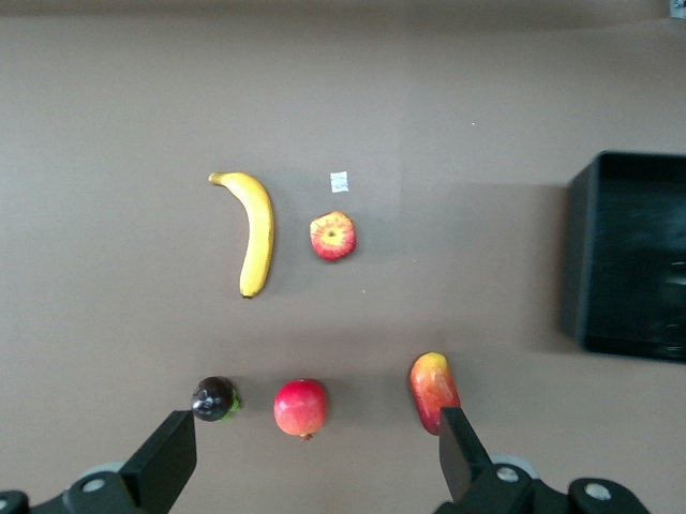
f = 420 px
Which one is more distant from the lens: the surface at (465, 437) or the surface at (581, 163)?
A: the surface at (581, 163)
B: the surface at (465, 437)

A

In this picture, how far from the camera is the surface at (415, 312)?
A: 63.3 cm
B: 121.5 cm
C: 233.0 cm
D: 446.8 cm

A

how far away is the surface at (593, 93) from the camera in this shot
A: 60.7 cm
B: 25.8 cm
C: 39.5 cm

A

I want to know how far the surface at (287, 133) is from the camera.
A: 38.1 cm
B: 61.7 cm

B

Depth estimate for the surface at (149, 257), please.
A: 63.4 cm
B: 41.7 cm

A

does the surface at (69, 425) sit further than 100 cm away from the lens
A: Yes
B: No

B

